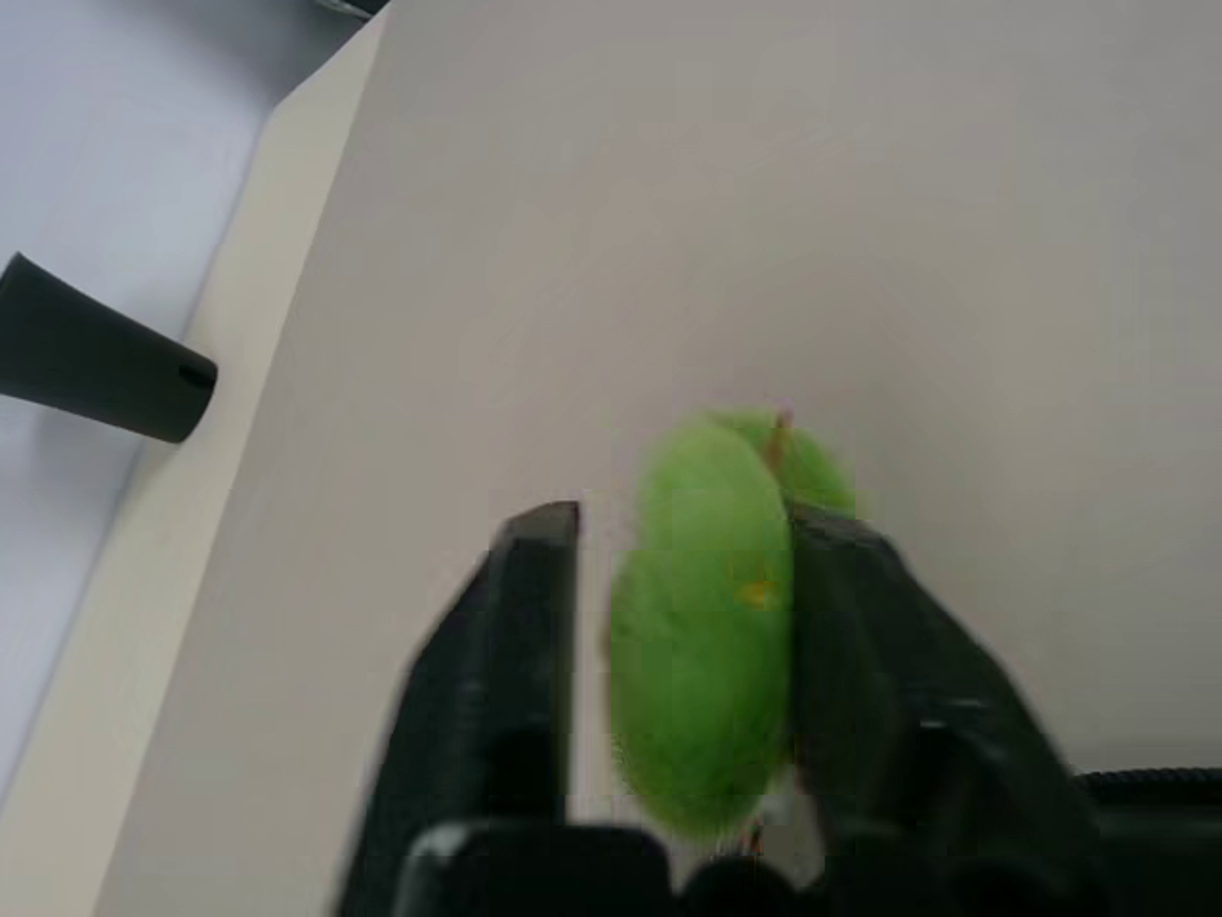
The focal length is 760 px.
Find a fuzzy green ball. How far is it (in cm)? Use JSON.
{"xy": [707, 633], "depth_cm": 8.4}
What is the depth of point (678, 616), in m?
0.086
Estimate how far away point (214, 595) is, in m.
0.398
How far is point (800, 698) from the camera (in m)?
0.085
